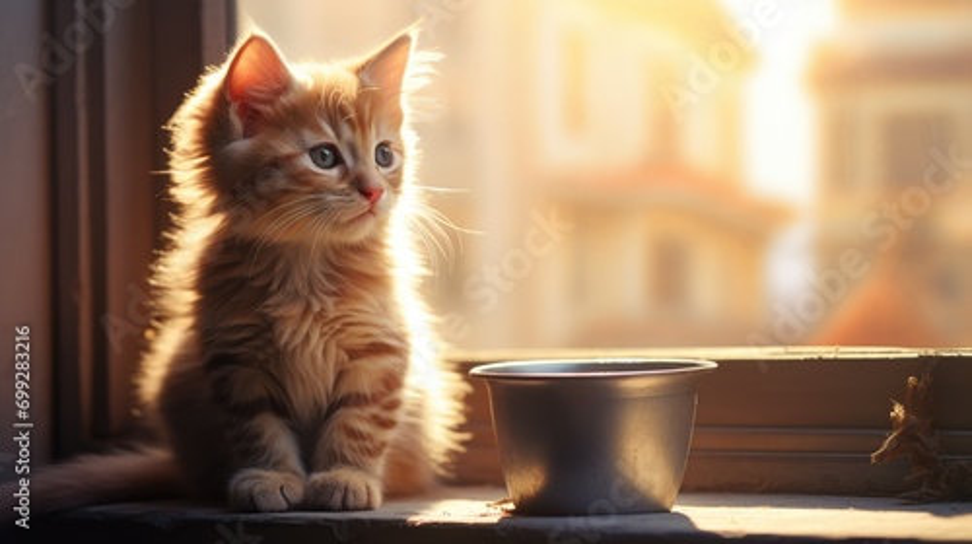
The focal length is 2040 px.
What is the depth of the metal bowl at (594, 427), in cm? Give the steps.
Edge pixels: (470, 370), (712, 370)
Real size ≈ 10.1 cm
Size in the image = 712 − 470 = 242 px
Depth = focal length × real size / size in the image = 2040 × 10.1 / 242 = 85.1 cm
